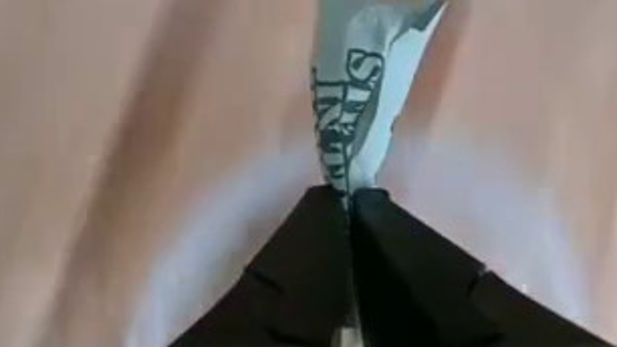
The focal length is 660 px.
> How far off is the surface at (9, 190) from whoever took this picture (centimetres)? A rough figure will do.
17
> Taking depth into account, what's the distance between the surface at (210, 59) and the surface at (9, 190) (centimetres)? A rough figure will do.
6
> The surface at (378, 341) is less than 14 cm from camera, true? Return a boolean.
True
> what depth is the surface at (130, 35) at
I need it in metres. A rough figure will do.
0.18
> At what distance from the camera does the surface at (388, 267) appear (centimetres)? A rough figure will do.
8
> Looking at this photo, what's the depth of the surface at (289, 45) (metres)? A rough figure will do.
0.19
